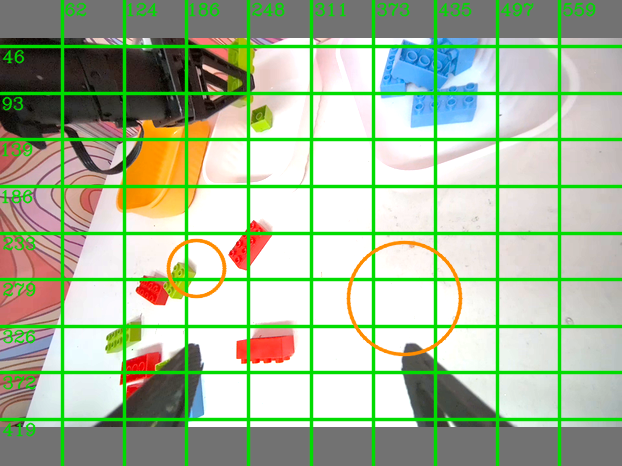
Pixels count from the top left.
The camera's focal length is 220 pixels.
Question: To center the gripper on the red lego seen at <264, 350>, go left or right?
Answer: Left.

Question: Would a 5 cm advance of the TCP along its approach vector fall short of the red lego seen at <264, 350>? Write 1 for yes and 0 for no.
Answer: 1

